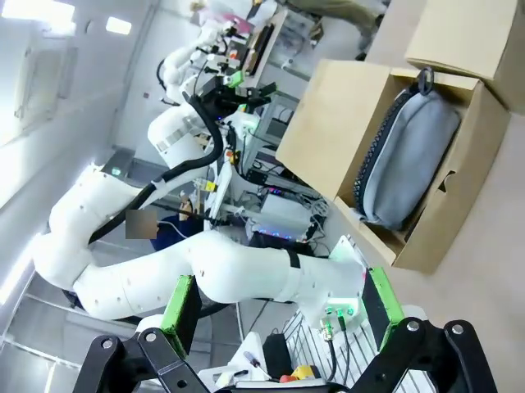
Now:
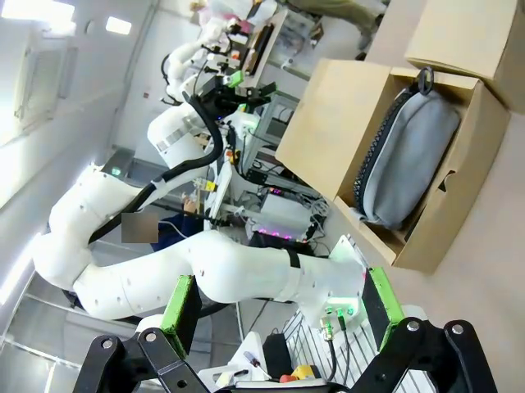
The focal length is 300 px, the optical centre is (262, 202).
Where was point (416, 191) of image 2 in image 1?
[416, 192]
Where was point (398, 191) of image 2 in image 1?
[396, 195]
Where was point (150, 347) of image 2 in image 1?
on the gripper
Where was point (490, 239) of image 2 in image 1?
[494, 252]
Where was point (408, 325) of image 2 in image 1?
on the gripper
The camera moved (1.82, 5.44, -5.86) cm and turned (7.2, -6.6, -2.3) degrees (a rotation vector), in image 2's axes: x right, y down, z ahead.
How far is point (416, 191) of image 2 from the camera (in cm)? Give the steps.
Match in image 1: (416, 192)
Lens distortion: too large to triangulate
Estimated depth: about 38.3 cm
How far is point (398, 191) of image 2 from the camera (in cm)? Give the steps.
Match in image 1: (396, 195)
Lens distortion: too large to triangulate
Estimated depth: about 37.7 cm
